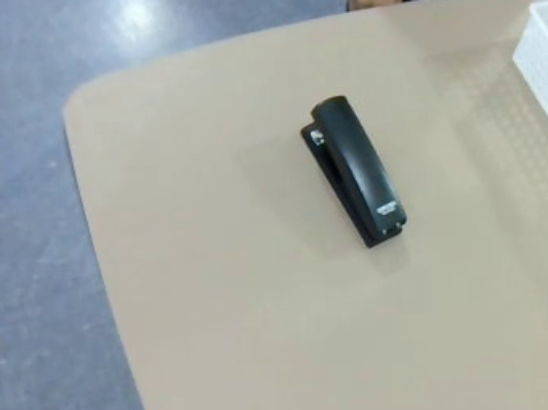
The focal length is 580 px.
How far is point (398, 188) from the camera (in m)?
0.49
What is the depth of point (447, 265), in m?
0.48
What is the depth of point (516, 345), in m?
0.47
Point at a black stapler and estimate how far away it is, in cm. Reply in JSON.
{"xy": [335, 135], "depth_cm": 43.6}
